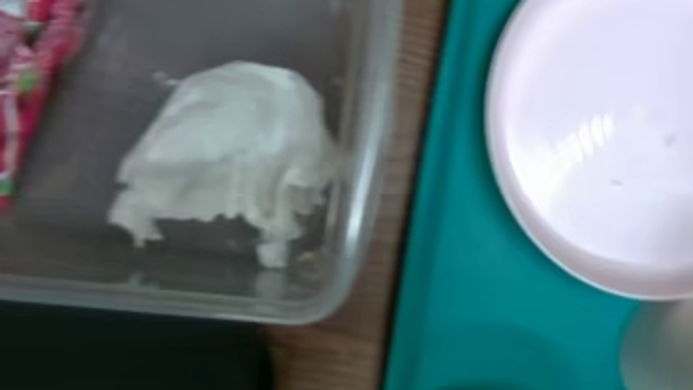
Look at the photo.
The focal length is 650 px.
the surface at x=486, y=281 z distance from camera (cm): 33.5
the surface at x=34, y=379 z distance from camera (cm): 33.5
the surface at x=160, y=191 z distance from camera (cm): 29.7
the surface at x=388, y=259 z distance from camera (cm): 33.7
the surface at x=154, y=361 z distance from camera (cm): 33.5
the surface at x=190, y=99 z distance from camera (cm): 29.7
